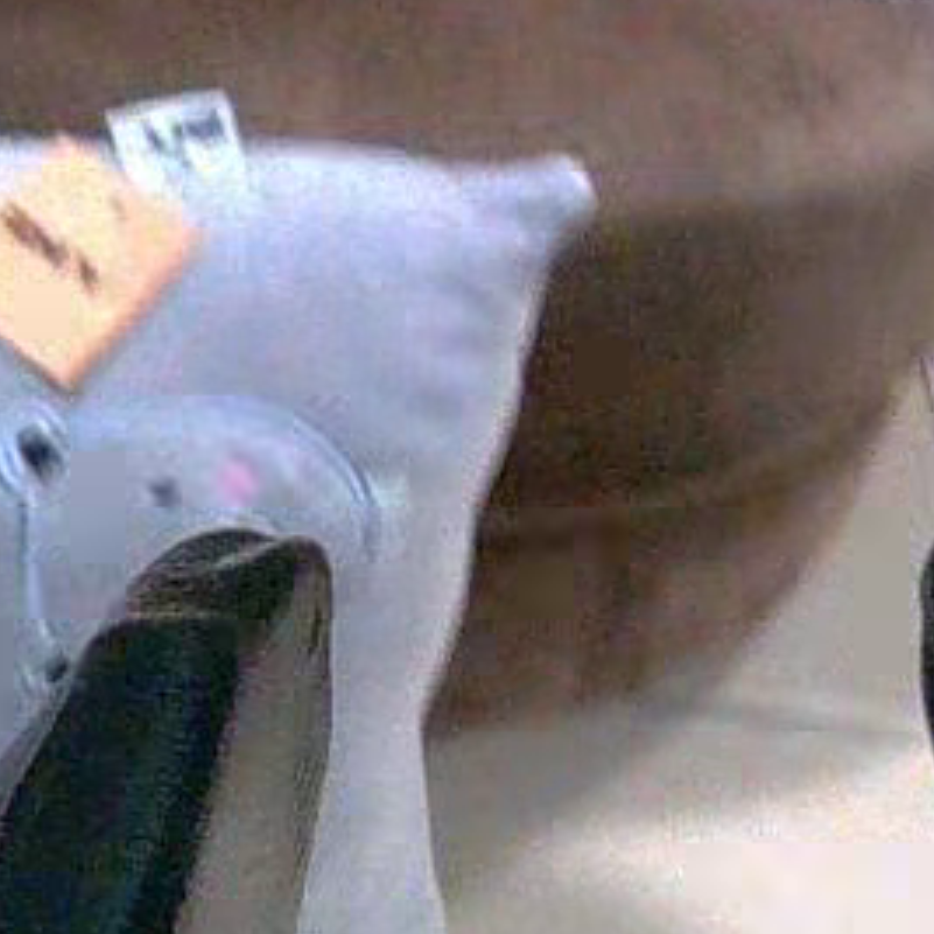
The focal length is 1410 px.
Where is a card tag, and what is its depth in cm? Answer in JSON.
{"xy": [173, 138], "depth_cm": 34.1}
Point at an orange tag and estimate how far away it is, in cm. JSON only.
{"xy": [71, 250], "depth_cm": 32.5}
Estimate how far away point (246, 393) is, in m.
0.326
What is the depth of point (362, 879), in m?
0.448
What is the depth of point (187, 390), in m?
0.322
